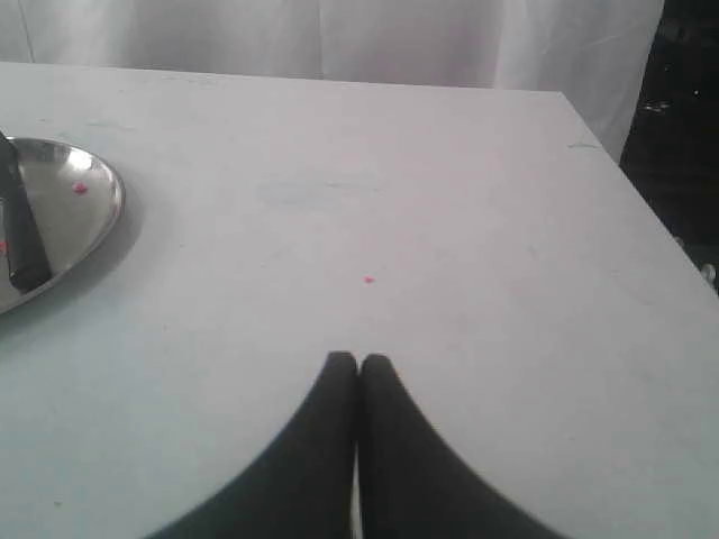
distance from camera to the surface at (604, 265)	15 inches
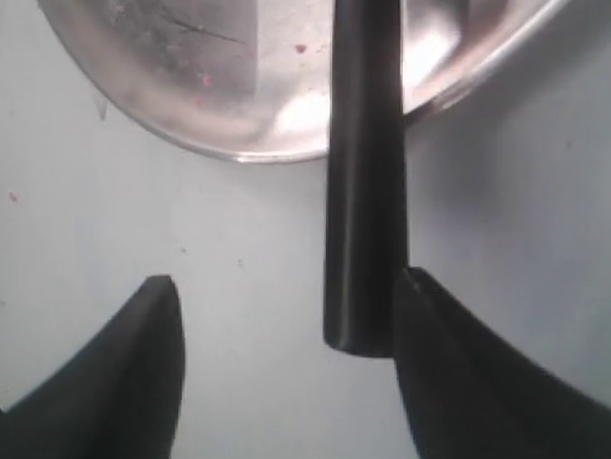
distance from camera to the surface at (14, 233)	13 inches
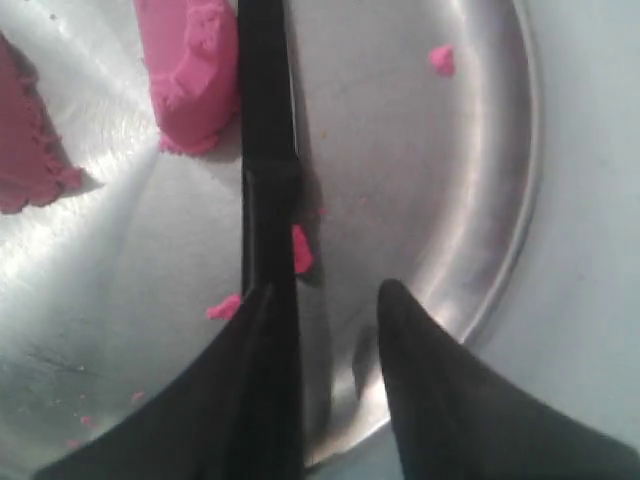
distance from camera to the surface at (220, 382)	3 inches
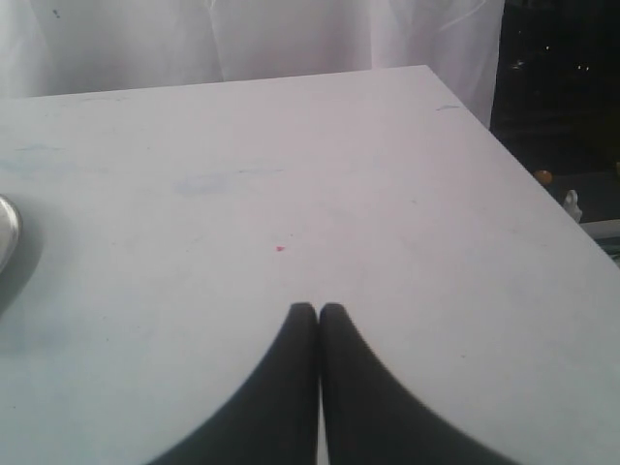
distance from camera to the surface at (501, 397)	11 inches
